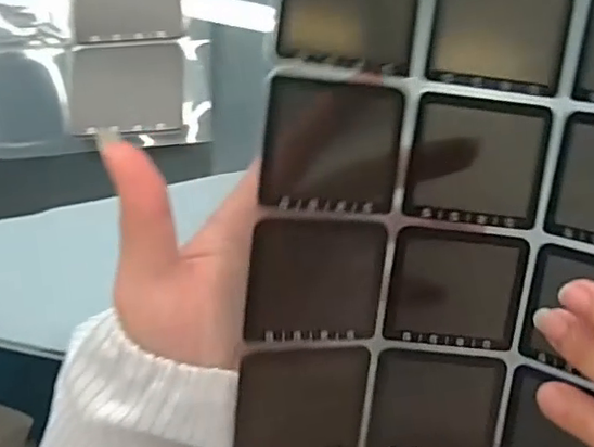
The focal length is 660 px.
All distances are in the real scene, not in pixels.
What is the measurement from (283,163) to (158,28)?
15.2 cm

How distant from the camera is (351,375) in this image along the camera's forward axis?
0.276 meters

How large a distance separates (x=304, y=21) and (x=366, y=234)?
8.5cm

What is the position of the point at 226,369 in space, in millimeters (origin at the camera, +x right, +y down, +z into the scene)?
(-26, 56, 257)

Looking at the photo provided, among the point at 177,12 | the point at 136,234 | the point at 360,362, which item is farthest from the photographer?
the point at 177,12

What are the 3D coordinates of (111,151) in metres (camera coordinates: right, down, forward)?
(-0.063, -0.025, 0.235)

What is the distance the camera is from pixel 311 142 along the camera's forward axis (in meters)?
0.248

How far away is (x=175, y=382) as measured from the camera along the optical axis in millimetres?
249

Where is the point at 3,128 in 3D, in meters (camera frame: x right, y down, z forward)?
(-0.149, -0.049, 0.353)

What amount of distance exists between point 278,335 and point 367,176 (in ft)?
0.235

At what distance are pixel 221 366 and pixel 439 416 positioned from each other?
3.89 inches

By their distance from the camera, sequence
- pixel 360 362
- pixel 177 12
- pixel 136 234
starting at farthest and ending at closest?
pixel 177 12, pixel 360 362, pixel 136 234

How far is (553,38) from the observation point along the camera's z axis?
249 millimetres

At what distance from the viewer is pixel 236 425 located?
0.264 meters

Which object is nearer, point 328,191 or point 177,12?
point 328,191

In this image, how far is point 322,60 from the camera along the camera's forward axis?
24.0 centimetres

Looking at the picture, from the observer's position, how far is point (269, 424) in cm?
27.0

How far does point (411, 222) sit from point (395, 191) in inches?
0.59

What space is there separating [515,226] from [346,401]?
3.98 inches

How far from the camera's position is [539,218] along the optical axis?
262mm

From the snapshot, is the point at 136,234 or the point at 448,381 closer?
the point at 136,234

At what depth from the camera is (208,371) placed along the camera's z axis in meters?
0.255
